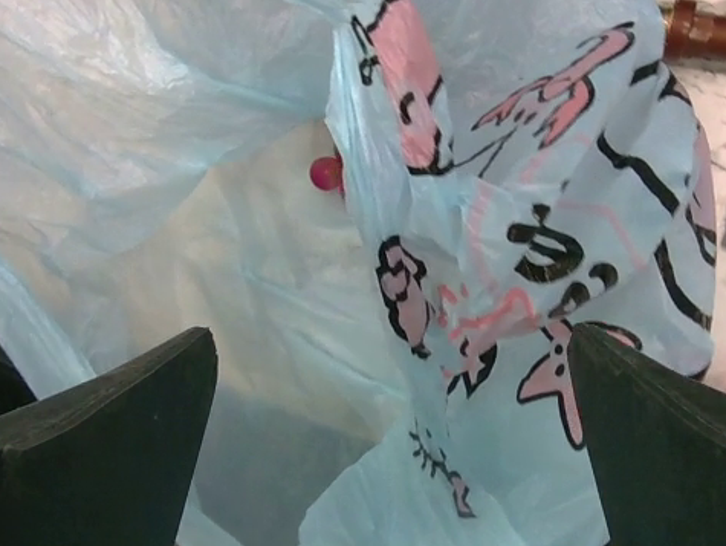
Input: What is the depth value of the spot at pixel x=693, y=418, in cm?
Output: 8.5 centimeters.
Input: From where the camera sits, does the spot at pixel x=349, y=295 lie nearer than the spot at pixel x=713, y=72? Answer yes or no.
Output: No.
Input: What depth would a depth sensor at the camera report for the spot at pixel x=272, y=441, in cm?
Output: 35.2 centimeters.
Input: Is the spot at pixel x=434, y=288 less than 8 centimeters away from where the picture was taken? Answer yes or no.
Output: No.
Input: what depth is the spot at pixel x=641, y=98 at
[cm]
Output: 18.4 centimeters.
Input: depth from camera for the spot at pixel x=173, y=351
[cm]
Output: 13.3 centimeters.
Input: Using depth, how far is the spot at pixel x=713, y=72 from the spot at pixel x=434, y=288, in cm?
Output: 19.8 centimeters.
